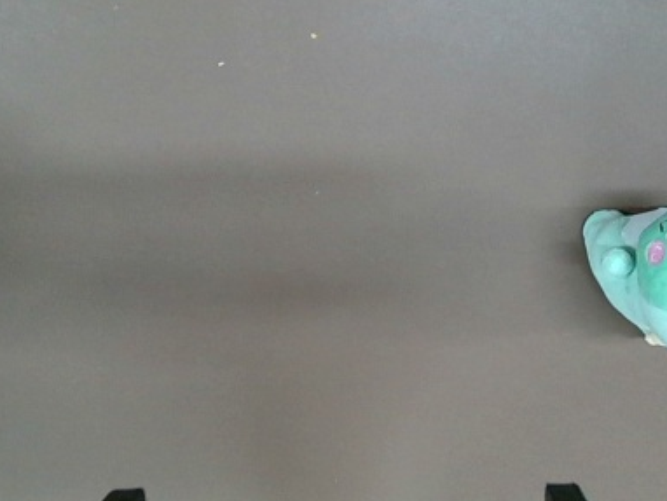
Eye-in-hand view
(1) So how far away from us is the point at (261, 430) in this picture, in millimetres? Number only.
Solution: 680
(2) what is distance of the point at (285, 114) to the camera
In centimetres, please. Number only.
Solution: 59.7
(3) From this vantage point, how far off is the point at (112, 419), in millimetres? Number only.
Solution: 692
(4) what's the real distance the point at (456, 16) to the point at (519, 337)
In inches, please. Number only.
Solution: 11.7
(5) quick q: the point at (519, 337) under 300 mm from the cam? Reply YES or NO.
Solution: NO
